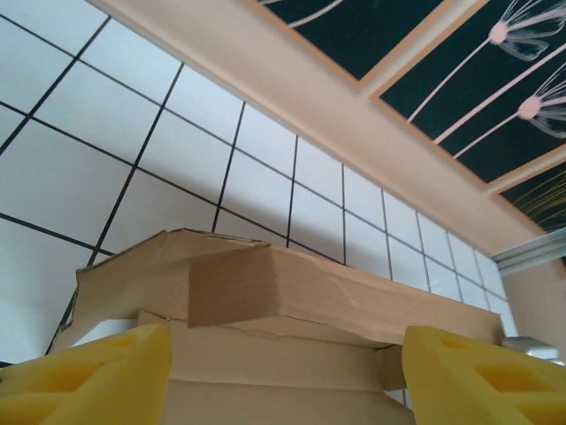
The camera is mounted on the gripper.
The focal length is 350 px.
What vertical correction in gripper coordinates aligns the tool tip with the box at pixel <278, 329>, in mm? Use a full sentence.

The TCP, moving up or down in the tool frame to center on the box at pixel <278, 329>, needs to go 198 mm down.

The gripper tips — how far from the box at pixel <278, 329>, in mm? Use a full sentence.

Right now, the box at pixel <278, 329> is 285 mm from the gripper tips.

